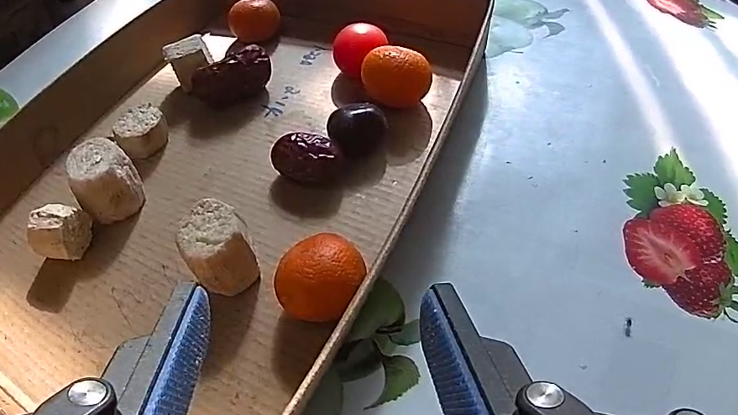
Q: Towing the red tomato near (353, 39) and the beige chunk near (214, 244) away from the lens together, is the red tomato near (353, 39) the trailing one?
(A) yes (B) no
A: (B) no
Q: If things can only be pushed leftward in the camera's view, which of the small dark fruit near (358, 127) or the beige chunk near (214, 244) should be pushed to widen the gap between them?
(A) the small dark fruit (B) the beige chunk
A: (B) the beige chunk
Q: If the robot turns its camera a little to the right, does the beige chunk near (214, 244) move toward the middle of the view?
(A) yes (B) no
A: (B) no
Q: Calling sorted(objects, key=lambda o: o.y) on pixel coordinates with y pointing down, which is last, the small dark fruit near (358, 127) or the red tomato near (353, 39)?
(A) the red tomato (B) the small dark fruit
A: (B) the small dark fruit
Q: Viewing this photo on a small screen that starts at the top and scrolls down, which of the beige chunk near (214, 244) or the red tomato near (353, 39) comes into view first?
(A) the red tomato (B) the beige chunk
A: (A) the red tomato
Q: With depth measured from the camera, does `depth(the red tomato near (353, 39)) > depth(the beige chunk near (214, 244))` hold?
(A) yes (B) no
A: (A) yes
